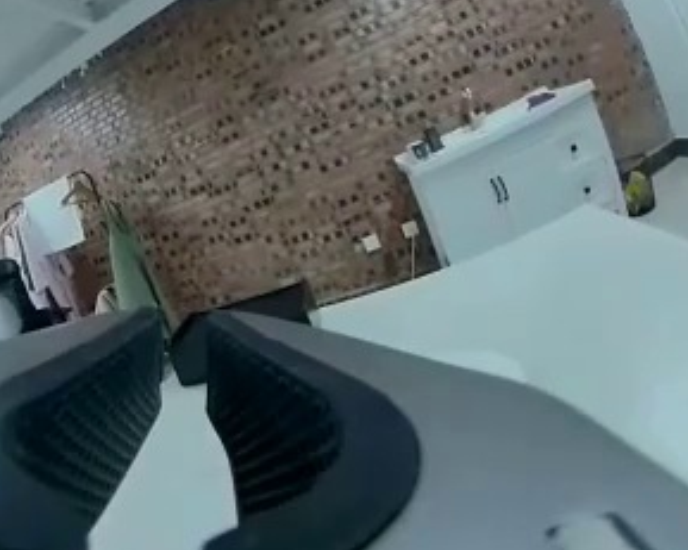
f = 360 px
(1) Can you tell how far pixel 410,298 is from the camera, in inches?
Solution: Maybe 26.1 inches.
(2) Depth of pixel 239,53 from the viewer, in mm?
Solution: Roughly 1930 millimeters from the viewpoint.
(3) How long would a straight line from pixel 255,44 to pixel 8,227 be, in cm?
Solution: I get 226.2 centimeters.
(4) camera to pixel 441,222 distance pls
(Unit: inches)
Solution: Looks like 72.9 inches.
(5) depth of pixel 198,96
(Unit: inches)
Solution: That's 79.8 inches.
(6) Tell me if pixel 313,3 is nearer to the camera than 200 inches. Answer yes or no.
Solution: yes
